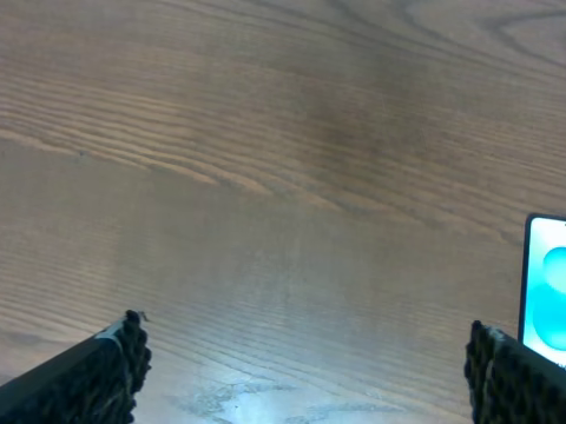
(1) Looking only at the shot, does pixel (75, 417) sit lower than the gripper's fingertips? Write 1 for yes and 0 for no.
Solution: 1
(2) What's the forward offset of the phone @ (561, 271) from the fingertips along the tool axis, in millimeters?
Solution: 245 millimeters
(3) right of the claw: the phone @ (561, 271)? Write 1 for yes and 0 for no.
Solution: 1
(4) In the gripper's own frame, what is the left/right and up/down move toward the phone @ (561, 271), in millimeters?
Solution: right by 252 millimeters and down by 148 millimeters
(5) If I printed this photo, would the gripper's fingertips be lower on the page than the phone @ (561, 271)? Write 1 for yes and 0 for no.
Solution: 1
